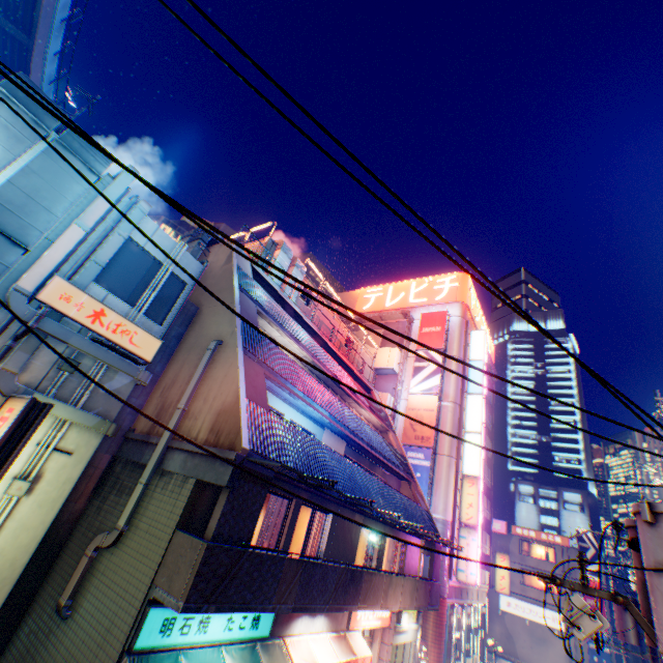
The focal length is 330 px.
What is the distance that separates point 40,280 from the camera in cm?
710

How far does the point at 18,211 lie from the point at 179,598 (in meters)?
8.54

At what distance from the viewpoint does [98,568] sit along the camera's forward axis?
823cm

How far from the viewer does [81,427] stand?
7.82 m

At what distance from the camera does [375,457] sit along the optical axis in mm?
18328

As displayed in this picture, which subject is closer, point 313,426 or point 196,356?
point 196,356

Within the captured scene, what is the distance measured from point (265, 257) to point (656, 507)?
1824 centimetres

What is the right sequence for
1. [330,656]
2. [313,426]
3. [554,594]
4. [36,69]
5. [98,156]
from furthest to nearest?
1. [554,594]
2. [36,69]
3. [313,426]
4. [330,656]
5. [98,156]

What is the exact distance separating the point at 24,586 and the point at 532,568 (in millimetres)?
48120

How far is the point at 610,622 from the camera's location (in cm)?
6794

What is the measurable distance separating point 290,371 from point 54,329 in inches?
310

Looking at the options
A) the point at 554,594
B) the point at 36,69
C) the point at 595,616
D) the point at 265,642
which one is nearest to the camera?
the point at 595,616

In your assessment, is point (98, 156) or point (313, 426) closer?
point (98, 156)

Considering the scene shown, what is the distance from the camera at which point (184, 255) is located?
1038 cm

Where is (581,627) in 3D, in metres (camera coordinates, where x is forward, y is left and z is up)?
(4.48, -3.38, -3.99)

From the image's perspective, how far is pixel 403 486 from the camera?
22688mm

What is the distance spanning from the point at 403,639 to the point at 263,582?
13259mm

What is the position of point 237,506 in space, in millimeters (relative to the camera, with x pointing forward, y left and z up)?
(7945, 2247, -4184)

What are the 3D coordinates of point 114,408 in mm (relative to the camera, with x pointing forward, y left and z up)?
(8422, 5514, -1961)

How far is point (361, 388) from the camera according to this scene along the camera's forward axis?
2312cm

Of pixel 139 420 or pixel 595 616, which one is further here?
pixel 139 420

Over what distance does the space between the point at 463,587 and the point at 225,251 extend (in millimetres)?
29972

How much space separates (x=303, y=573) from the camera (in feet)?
31.1
